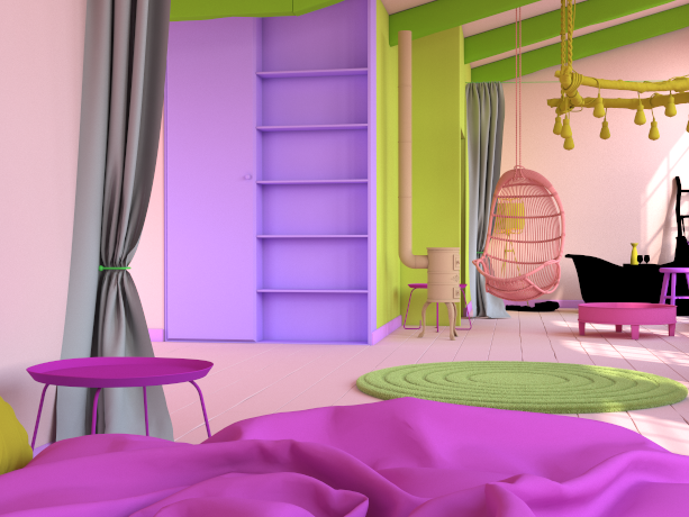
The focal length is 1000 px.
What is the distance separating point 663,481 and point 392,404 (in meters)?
0.58

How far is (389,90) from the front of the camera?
31.7 ft

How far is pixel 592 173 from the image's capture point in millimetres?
13433

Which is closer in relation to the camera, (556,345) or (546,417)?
(546,417)

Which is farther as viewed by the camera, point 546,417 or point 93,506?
point 546,417

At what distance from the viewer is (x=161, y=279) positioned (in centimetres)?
875

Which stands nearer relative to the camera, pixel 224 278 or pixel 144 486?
pixel 144 486

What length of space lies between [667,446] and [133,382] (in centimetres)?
240

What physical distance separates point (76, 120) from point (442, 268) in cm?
548

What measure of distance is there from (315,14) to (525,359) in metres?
3.54

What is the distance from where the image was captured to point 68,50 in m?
3.84

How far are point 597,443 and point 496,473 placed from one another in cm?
44

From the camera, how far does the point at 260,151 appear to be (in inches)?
344

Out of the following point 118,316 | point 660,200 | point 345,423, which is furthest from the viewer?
point 660,200

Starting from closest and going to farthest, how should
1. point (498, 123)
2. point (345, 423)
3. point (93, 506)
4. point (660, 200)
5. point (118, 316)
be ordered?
point (93, 506) < point (345, 423) < point (118, 316) < point (498, 123) < point (660, 200)

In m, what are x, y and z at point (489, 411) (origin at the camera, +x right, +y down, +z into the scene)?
(0.32, 0.34, 2.24)

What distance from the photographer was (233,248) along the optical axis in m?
8.62

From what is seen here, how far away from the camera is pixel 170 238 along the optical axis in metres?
8.71

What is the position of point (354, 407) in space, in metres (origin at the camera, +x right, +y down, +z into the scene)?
(0.02, 0.33, 2.23)

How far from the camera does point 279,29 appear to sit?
8782 millimetres

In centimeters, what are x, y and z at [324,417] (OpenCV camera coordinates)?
(-5, 36, 224)

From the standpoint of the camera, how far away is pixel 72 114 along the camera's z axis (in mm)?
3881

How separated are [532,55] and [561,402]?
357 inches
